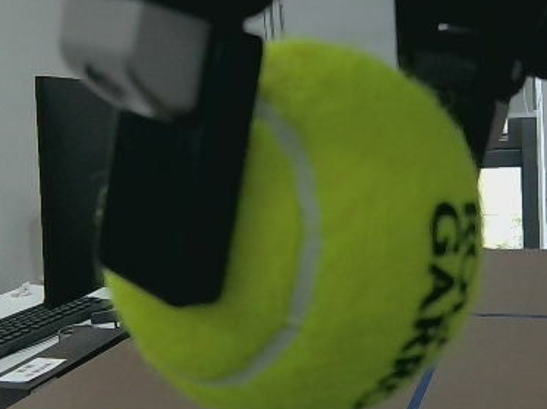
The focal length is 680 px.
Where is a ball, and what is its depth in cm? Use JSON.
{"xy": [355, 266], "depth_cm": 9.9}
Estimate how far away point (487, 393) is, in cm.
65.6
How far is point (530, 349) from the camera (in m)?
0.761
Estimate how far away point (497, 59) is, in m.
0.163
